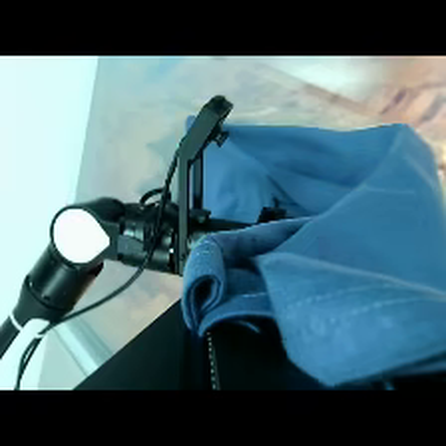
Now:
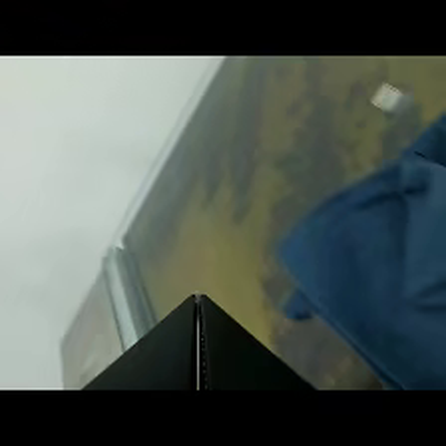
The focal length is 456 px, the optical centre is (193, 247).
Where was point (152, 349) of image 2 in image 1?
on the gripper
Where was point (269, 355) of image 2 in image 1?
on the gripper
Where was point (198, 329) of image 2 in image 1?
on the gripper
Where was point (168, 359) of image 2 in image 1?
on the gripper
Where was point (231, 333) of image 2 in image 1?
on the gripper
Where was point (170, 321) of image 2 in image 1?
on the gripper
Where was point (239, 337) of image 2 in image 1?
on the gripper
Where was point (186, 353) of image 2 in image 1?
on the gripper
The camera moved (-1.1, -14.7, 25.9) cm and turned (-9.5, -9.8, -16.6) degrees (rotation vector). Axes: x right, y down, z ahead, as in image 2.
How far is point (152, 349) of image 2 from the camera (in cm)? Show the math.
Match in image 1: it moves with the camera, so can't triangulate
Depth ≈ 14.3 cm
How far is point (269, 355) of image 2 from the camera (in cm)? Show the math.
Match in image 1: it moves with the camera, so can't triangulate
Depth ≈ 14.1 cm
